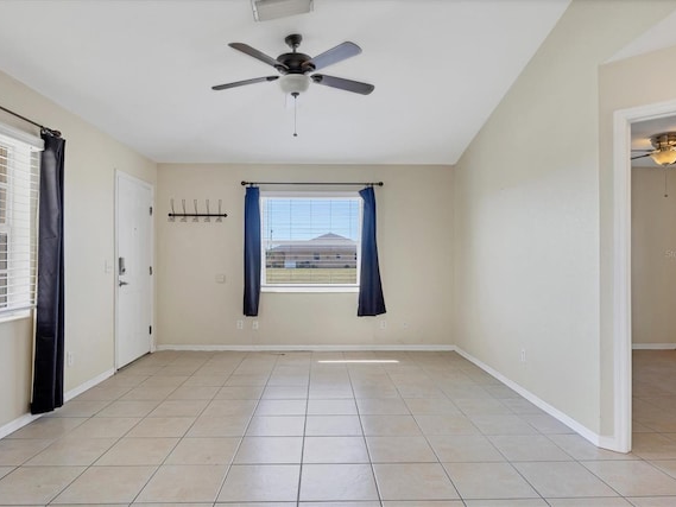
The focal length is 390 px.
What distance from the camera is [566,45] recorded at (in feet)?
9.45

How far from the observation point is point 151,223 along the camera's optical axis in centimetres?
489

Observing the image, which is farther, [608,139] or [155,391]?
[155,391]

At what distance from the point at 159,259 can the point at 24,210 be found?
2231 millimetres

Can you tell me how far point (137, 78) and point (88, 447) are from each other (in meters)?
2.77

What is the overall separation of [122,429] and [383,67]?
3.48 meters

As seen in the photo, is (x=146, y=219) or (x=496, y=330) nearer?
(x=496, y=330)

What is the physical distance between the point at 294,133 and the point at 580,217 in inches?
111

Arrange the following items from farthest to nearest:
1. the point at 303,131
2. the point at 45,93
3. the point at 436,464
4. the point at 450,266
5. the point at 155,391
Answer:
the point at 450,266
the point at 303,131
the point at 155,391
the point at 45,93
the point at 436,464

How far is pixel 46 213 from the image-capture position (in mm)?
2858

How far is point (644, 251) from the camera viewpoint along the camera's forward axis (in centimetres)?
540

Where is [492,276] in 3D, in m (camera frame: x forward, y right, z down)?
(4.12, 1.61, 0.24)

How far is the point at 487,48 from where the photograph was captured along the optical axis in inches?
125

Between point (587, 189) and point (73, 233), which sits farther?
point (73, 233)

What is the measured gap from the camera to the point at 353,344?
5.14 metres

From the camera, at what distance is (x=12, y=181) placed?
9.04 feet

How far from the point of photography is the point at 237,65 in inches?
123

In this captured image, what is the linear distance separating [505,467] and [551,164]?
2211 mm

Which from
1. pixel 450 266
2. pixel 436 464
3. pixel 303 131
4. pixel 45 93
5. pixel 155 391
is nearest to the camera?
pixel 436 464

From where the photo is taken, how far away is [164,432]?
2706mm

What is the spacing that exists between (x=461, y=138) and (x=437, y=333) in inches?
97.4

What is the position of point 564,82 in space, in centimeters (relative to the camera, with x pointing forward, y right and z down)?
(291, 166, -126)

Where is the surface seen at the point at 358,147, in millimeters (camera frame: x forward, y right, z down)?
(4715, 238, -1275)
